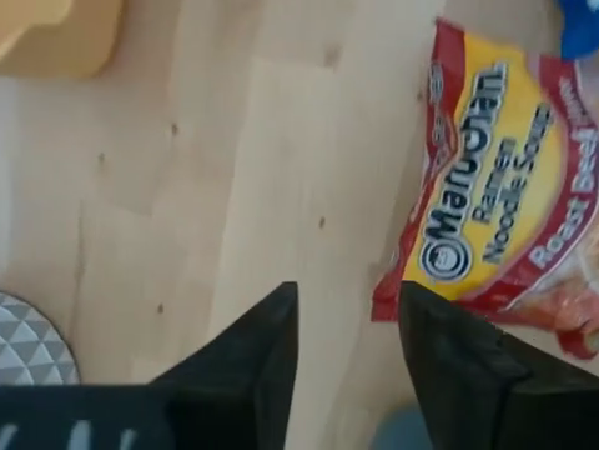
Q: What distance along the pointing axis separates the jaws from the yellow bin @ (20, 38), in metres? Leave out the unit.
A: 0.084
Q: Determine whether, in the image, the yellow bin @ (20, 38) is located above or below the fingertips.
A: above
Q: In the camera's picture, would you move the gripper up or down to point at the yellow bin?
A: up
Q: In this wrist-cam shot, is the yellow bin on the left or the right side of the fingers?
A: left
